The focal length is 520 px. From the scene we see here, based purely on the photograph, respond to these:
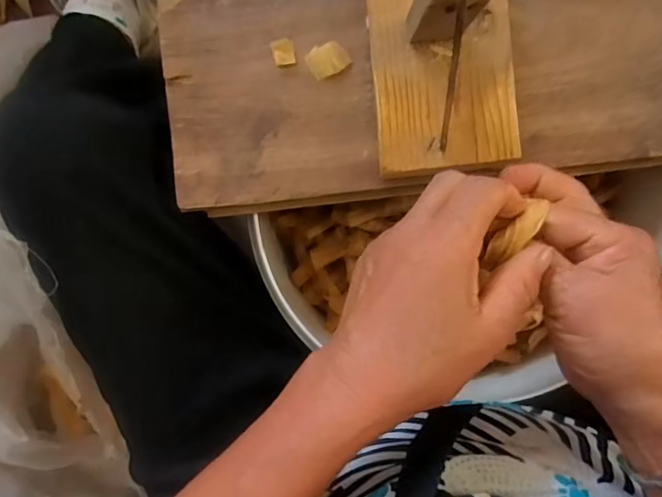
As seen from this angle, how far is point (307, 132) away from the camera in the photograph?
0.355m

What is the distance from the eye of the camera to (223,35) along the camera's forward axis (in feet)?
1.176

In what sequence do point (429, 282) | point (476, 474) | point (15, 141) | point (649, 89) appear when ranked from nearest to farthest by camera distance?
point (429, 282) < point (476, 474) < point (15, 141) < point (649, 89)

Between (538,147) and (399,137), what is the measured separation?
0.096 meters

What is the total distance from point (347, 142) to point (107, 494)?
406mm

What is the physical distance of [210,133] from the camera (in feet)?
1.170

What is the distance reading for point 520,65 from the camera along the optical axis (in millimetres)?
354

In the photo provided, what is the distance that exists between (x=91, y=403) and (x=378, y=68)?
0.304 m

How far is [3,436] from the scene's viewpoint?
1.301ft

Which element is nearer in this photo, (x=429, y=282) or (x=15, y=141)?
(x=429, y=282)

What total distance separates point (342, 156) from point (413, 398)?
0.597 ft

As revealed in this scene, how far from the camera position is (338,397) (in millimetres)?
232

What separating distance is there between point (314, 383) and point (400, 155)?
164mm

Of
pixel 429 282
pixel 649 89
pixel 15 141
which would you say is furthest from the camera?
pixel 649 89

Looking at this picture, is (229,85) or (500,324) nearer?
(500,324)

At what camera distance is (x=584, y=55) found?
353 millimetres

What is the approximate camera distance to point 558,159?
13.75 inches

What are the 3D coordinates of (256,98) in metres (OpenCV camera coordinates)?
(-0.052, -0.103, 0.356)

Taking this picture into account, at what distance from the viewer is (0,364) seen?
1.435 ft

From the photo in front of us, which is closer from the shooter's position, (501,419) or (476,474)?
(476,474)

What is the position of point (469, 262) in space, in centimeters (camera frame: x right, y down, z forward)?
(6.2, 0.6, 23.5)

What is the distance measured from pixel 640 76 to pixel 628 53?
0.058 feet

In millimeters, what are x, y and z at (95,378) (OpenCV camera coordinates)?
(-168, 92, 363)
